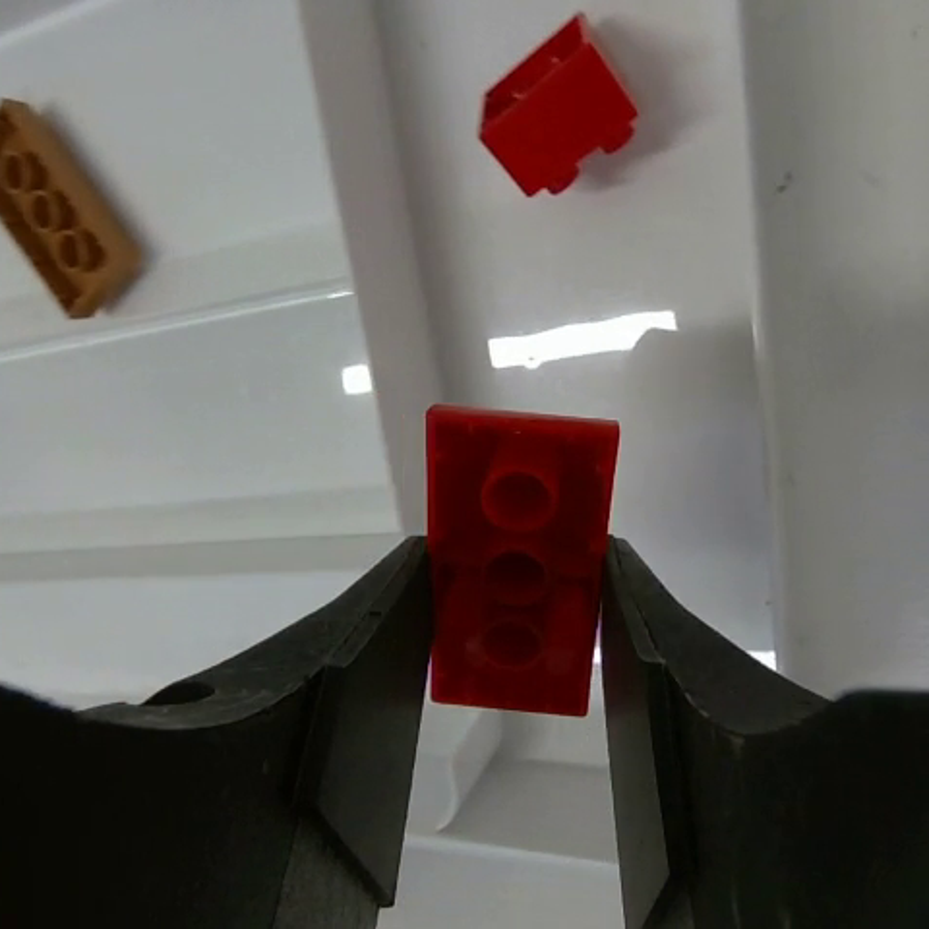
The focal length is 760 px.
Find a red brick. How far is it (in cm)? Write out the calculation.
Pixel: (558, 109)
Endpoints: (496, 158), (614, 70)
Span in the image = √((614 − 496)² + (158 − 70)²) = 147 px
Physical span ≈ 3.2 cm
Distance = focal length × physical span ÷ span in the image = 760 × 3.2 ÷ 147 = 16.5 cm
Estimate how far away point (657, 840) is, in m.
0.068
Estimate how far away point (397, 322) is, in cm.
21.1
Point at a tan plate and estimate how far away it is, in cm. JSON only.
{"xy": [49, 208], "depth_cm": 25.0}
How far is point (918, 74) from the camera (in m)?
0.171
